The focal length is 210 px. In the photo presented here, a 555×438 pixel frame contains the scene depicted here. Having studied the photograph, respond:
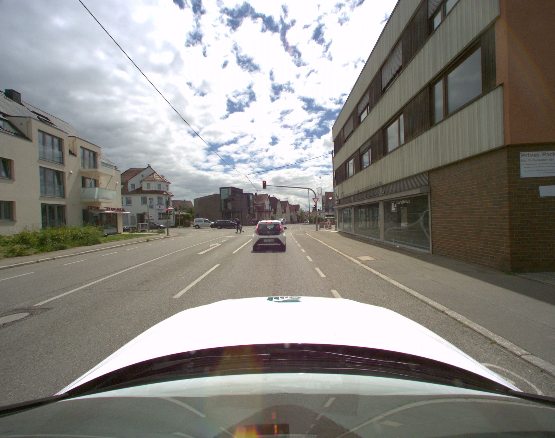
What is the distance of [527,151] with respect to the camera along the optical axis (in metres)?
4.91

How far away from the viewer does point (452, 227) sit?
258 inches

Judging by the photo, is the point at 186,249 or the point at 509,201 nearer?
the point at 509,201

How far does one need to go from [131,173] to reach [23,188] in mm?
36439

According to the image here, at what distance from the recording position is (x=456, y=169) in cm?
633

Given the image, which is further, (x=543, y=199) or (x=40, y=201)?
(x=40, y=201)

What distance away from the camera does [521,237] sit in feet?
16.2

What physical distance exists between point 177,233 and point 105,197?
944 centimetres

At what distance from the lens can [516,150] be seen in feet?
16.1

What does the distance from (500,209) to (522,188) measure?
2.04ft

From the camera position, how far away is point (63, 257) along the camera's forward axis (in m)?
10.0

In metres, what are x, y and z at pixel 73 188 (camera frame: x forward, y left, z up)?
(18.31, 18.34, 2.57)

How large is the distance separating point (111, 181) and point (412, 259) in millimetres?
28801

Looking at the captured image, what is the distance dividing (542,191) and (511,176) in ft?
2.70

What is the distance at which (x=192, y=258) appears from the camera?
27.0 feet

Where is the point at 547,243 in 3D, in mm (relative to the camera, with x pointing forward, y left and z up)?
(4911, -6293, -605)

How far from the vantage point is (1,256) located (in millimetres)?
9047

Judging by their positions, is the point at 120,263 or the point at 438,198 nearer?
the point at 438,198

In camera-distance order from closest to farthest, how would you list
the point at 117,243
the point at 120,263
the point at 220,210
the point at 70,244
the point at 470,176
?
1. the point at 470,176
2. the point at 120,263
3. the point at 70,244
4. the point at 117,243
5. the point at 220,210

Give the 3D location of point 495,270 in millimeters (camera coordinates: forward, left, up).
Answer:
(5212, -5377, -1293)

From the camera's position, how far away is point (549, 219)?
4.91 meters

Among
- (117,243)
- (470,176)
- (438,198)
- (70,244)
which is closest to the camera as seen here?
(470,176)

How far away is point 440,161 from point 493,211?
2.28 metres
